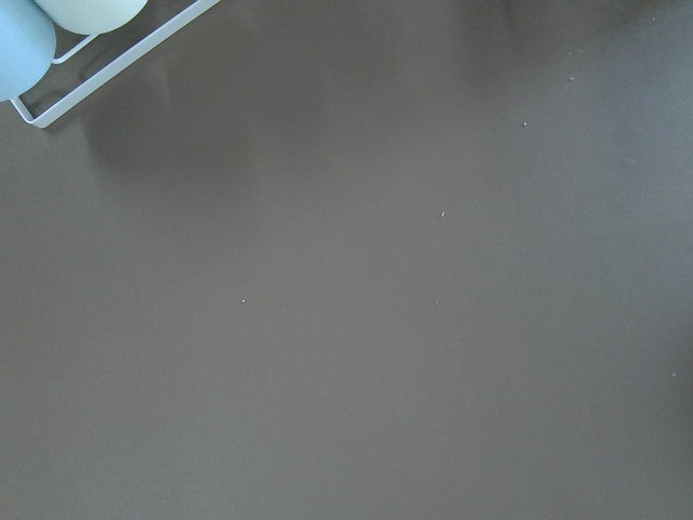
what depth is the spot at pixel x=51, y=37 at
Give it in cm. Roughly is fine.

About 30 cm from the camera.

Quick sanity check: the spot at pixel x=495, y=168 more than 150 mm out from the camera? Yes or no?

yes

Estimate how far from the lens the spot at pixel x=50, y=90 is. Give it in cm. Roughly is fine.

Close to 38 cm.

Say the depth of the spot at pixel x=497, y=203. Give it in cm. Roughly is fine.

I'd say 38 cm.

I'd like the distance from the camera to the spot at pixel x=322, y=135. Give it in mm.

I'd estimate 379 mm.

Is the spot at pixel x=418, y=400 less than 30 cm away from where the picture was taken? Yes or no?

no

